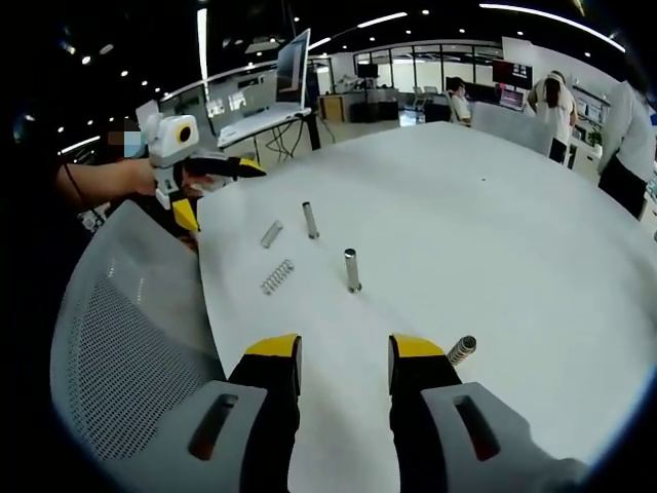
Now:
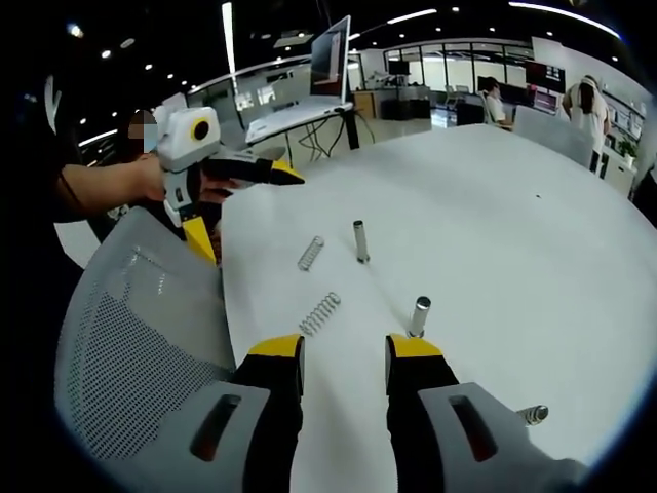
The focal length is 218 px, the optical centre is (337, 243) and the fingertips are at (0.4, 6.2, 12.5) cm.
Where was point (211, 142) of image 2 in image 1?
[192, 144]
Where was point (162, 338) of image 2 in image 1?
[151, 328]
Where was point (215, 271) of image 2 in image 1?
[193, 257]
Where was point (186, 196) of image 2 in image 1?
[174, 185]
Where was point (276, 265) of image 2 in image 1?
[244, 247]
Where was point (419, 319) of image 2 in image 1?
[352, 271]
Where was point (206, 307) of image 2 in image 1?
[187, 293]
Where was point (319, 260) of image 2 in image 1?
[278, 239]
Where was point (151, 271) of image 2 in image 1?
[138, 262]
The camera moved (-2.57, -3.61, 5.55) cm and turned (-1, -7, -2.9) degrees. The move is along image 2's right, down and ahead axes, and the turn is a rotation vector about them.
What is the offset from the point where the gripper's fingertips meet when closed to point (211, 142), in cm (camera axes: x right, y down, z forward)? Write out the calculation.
In image 1: (192, 144)
Lens distortion: too large to triangulate
Estimated depth: about 18.1 cm
Right of the camera: about -13.1 cm
Down from the camera: about -10.5 cm
From the fingertips = (right, down, depth) - fingertips = (-13.1, -10.5, 18.1) - (0.4, 6.2, 12.5) = (-13.5, -16.7, 5.6) cm
Would closing now pinch that exact spot? no
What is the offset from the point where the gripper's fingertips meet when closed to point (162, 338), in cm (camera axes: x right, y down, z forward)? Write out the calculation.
In image 1: (151, 328)
Lens distortion: too large to triangulate
Estimated depth: about 15.3 cm
Right of the camera: about -18.0 cm
Down from the camera: about 9.8 cm
From the fingertips = (right, down, depth) - fingertips = (-18.0, 9.8, 15.3) - (0.4, 6.2, 12.5) = (-18.4, 3.6, 2.8) cm
Would closing now pinch that exact spot? no
